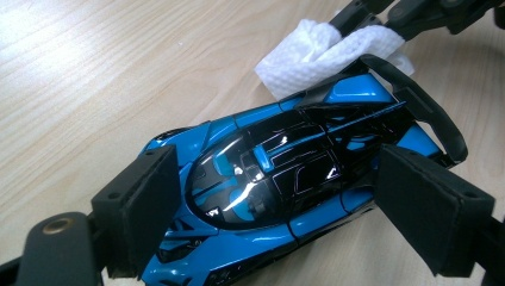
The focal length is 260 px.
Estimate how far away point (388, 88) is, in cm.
13.1
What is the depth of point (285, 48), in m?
0.139
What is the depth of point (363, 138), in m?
0.111
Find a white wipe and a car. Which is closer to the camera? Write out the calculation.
White wipe: pixel (312, 54), depth ≈ 13.4 cm
Car: pixel (278, 163), depth ≈ 9.9 cm
Depths: 9.9 < 13.4
Answer: car
